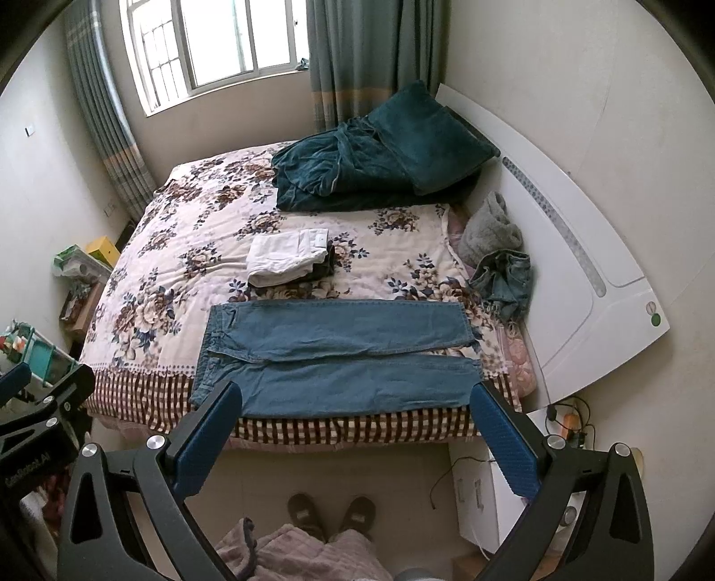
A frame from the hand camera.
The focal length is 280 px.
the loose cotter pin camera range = Loose cotter pin not visible
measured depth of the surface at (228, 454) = 1026 millimetres
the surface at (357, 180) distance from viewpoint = 1097 millimetres
